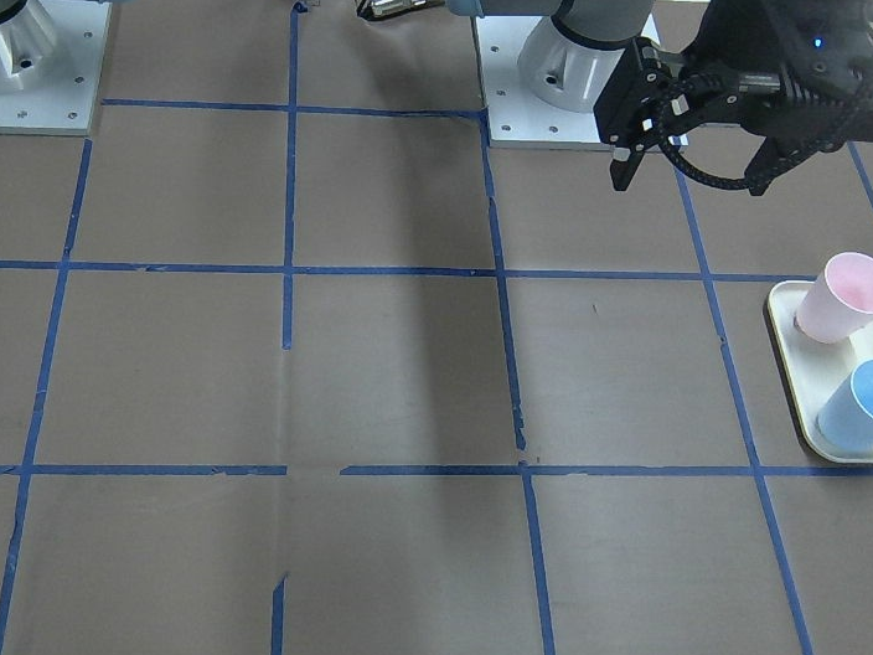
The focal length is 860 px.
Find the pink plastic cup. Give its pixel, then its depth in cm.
(851, 288), 93.8 cm
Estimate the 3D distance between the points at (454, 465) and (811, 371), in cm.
41.4
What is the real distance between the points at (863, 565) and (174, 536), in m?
0.66
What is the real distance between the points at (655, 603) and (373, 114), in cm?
65.6
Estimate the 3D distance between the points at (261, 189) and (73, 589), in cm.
49.4
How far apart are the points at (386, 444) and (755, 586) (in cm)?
37.5
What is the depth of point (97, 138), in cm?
105.0
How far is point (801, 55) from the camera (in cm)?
39.5
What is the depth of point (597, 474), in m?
0.87
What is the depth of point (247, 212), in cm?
100.5
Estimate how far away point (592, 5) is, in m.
0.97
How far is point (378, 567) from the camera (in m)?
0.81
